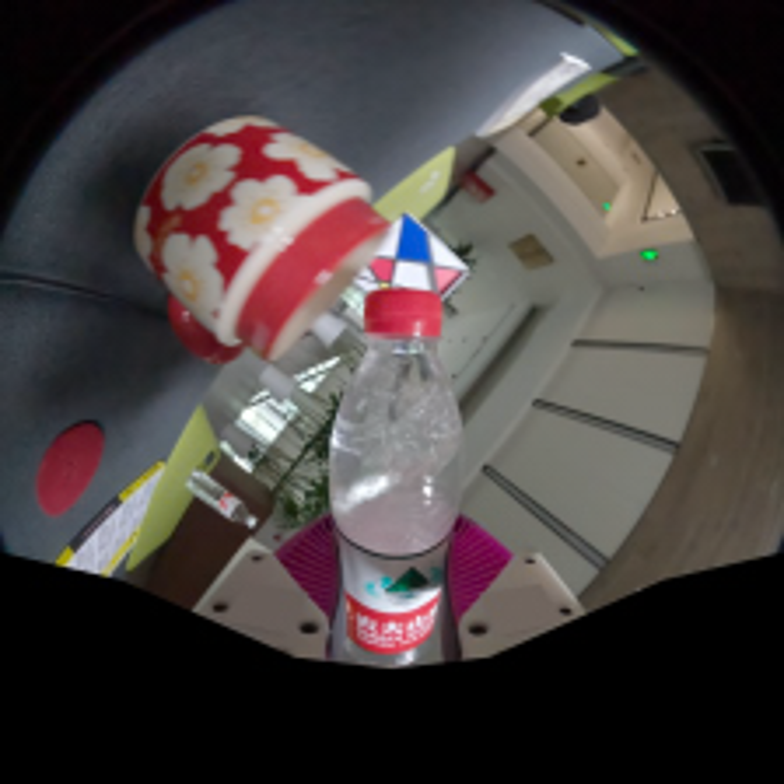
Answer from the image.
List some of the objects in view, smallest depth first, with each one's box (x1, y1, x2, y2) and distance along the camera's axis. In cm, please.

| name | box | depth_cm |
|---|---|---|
| red floral mug | [133, 116, 388, 364] | 7.2 |
| pyramid puzzle cube | [354, 214, 469, 298] | 66.6 |

